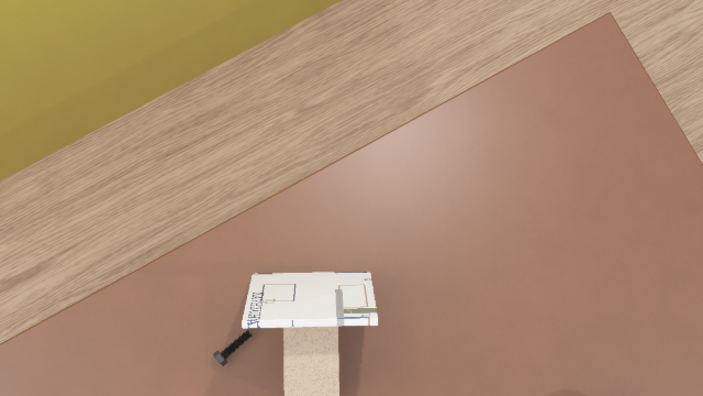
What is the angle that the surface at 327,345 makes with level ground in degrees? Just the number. 0
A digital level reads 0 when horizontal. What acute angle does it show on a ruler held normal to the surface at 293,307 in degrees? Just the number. 21
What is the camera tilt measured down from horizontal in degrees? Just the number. 82
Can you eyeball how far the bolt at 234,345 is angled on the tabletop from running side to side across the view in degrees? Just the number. 41
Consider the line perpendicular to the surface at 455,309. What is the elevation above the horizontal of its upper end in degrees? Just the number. 90
